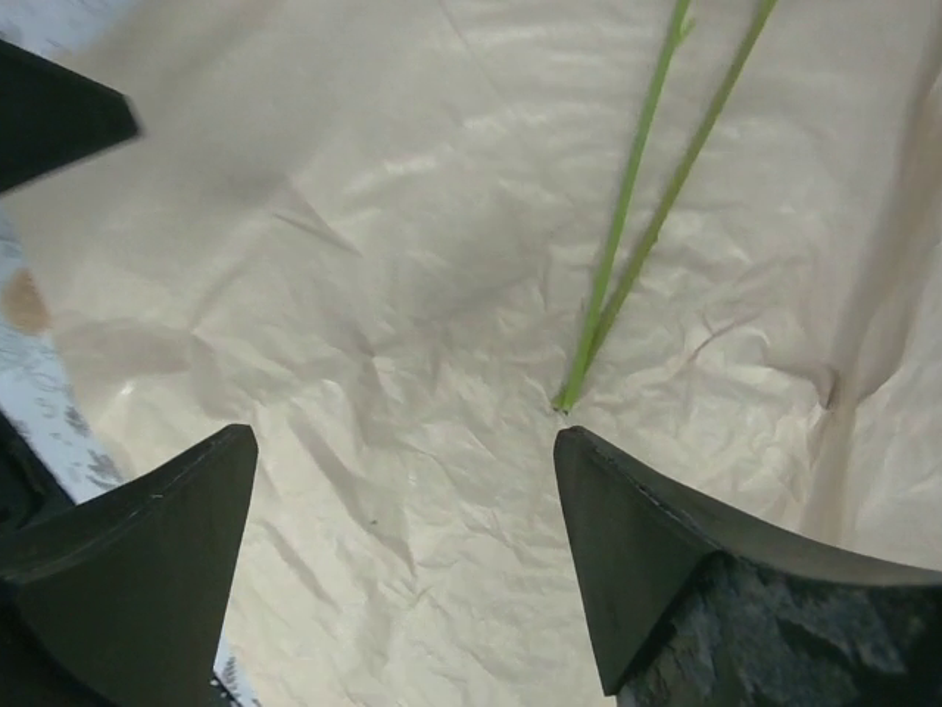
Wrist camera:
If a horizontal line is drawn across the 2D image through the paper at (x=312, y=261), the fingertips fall below it.
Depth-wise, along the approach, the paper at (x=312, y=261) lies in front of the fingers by 16.6 cm.
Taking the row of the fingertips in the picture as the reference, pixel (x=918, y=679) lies below it.
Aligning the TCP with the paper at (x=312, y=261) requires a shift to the left.
